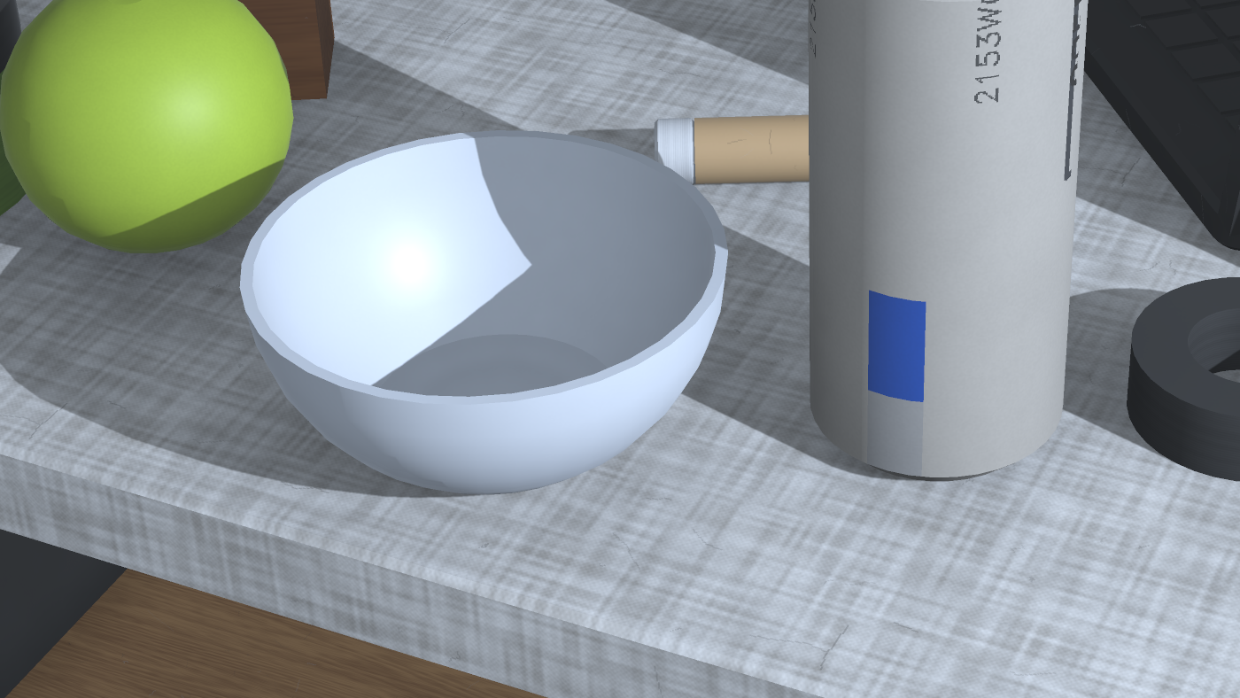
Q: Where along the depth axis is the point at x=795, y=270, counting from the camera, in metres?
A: 0.749
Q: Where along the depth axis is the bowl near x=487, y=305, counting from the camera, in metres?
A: 0.723
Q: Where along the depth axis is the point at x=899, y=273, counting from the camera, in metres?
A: 0.634
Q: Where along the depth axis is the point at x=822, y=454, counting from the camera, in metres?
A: 0.684
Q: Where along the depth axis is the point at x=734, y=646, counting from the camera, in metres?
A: 0.629
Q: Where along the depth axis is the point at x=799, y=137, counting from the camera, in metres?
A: 0.772
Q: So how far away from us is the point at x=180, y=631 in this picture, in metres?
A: 1.569
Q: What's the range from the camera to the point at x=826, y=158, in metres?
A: 0.633
